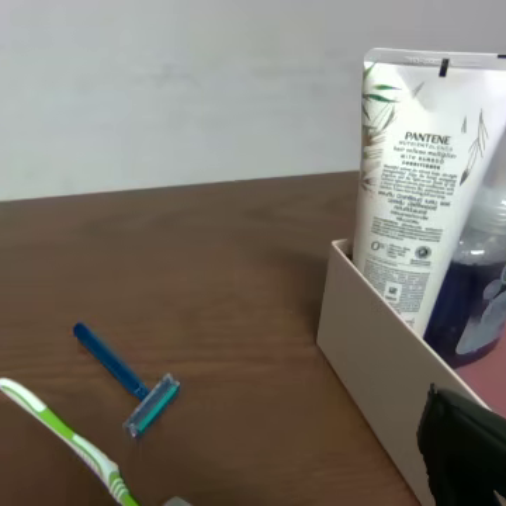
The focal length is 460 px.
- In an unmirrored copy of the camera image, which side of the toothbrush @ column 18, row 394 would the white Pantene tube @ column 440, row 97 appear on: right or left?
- right
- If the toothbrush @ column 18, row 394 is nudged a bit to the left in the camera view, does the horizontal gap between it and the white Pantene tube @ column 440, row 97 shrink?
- no
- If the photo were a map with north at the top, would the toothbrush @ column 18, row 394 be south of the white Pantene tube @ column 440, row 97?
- yes
